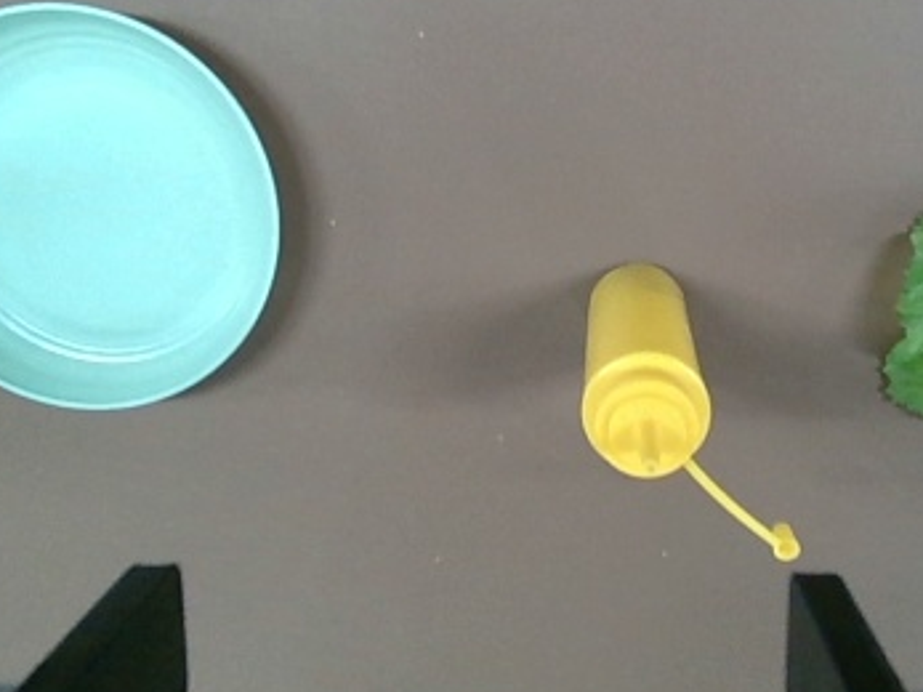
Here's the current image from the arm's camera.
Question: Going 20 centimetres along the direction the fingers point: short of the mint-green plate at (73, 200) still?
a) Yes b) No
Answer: a) Yes

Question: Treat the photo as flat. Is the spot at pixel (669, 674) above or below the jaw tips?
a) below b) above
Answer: a) below

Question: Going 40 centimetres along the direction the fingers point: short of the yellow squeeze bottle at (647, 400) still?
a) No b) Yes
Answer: a) No

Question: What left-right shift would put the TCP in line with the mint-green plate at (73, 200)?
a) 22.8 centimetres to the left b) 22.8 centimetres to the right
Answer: a) 22.8 centimetres to the left

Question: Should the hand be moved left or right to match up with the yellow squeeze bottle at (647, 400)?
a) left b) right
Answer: b) right

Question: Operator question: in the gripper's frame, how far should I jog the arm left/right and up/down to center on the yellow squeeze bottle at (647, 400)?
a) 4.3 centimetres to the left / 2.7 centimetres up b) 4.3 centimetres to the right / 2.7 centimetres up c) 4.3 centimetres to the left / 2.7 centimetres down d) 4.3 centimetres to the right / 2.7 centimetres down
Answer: d) 4.3 centimetres to the right / 2.7 centimetres down

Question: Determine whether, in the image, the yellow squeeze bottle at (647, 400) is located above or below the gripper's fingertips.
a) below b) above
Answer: b) above

